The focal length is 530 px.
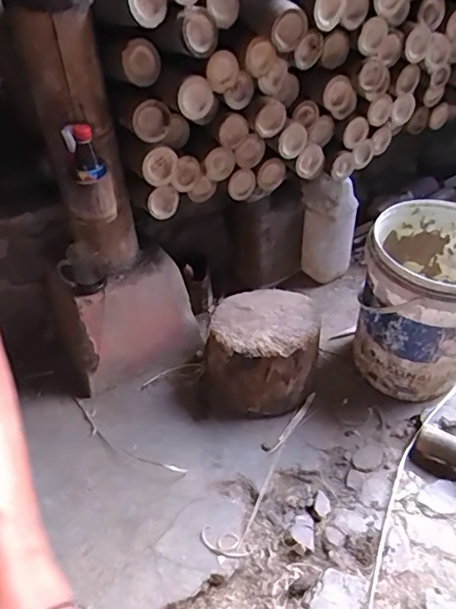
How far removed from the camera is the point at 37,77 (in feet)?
3.227

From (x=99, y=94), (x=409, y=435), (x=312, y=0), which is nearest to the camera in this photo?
(x=312, y=0)

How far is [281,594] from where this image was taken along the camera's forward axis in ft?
3.076

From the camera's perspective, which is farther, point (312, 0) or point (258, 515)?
point (258, 515)

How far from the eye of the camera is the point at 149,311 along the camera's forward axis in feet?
4.071

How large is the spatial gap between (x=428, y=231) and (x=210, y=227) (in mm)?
603

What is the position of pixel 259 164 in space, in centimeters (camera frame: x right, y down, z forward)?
(7.1, -30.2, 118.9)

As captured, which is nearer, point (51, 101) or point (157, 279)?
point (51, 101)

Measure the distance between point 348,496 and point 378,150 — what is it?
847 millimetres

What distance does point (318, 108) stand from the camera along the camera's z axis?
1188 mm

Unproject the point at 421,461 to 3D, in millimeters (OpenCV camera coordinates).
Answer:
(439, 356, 1154)

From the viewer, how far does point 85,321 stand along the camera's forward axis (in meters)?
1.158

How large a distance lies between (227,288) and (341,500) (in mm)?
669

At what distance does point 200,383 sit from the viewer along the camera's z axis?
125.9cm

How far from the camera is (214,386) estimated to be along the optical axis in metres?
1.243

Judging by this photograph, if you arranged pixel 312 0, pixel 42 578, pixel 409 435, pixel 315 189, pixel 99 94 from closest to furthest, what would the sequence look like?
1. pixel 42 578
2. pixel 312 0
3. pixel 99 94
4. pixel 409 435
5. pixel 315 189

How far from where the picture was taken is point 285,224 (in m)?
1.421

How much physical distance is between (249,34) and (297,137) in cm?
23.8

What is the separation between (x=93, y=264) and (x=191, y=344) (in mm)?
309

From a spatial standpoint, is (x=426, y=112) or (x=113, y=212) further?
(x=426, y=112)

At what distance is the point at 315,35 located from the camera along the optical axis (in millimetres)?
949

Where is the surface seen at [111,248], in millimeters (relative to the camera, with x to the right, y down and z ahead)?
(-246, -116, 1170)

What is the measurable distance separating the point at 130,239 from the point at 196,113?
0.323m
